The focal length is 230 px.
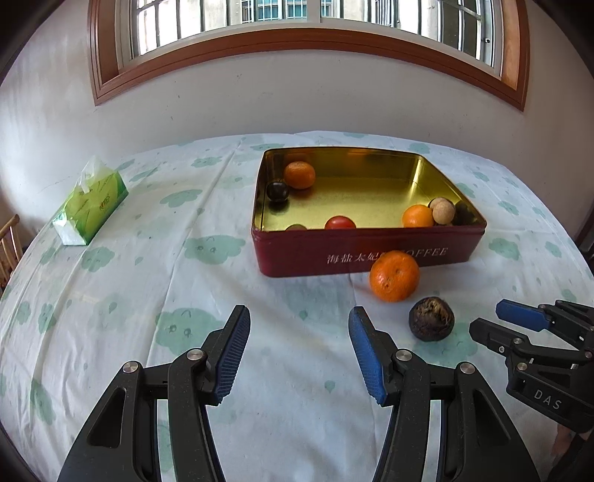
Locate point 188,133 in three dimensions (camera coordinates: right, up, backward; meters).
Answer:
(-0.340, 0.364, -0.579)

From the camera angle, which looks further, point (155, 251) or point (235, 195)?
point (235, 195)

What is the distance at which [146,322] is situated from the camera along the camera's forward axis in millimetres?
163

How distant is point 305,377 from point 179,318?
0.371 feet

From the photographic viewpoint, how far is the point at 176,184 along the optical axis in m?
0.331

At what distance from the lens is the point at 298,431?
0.111m

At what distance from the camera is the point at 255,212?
7.32 inches

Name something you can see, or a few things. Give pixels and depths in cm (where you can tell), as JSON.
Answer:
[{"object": "red fruit", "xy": [340, 223]}, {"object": "window", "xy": [297, 22]}, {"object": "toffee tin", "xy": [367, 254], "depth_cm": 18.4}, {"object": "dark round fruit", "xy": [277, 191], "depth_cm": 26.6}, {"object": "orange", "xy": [394, 275], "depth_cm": 16.1}, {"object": "dark wrinkled fruit", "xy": [431, 317], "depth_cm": 14.2}]

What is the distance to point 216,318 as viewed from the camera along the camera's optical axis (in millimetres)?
169

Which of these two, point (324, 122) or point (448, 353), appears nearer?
point (448, 353)

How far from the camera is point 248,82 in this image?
1.587 ft

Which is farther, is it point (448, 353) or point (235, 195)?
point (235, 195)

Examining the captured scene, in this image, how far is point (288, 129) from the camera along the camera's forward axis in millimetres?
585

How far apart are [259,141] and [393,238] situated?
39.0 cm

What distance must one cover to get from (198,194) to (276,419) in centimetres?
29.5

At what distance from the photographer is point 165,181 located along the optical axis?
34.4cm

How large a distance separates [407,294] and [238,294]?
13.7 cm

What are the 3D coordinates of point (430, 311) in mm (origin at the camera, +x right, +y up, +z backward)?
(98, -45, -145)
